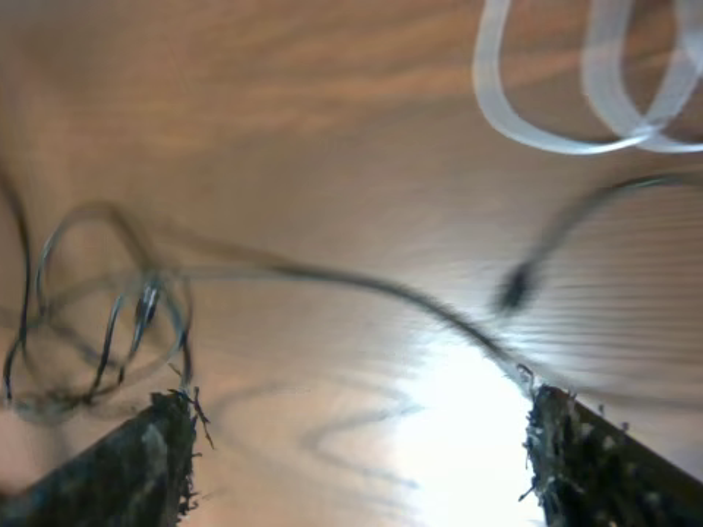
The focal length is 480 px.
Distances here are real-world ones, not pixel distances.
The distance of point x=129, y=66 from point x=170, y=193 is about 0.101 m.
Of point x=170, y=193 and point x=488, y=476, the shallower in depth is point x=488, y=476.
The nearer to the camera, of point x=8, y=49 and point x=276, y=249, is point x=276, y=249.
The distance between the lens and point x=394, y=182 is 0.279 m.
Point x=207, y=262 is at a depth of 0.361 m.
